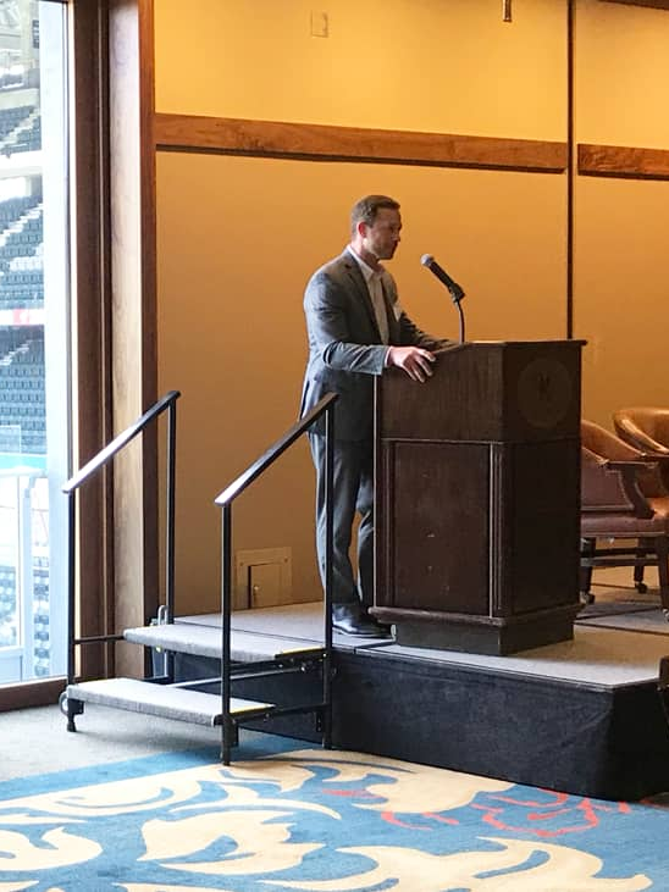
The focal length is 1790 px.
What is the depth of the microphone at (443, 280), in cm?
551.2
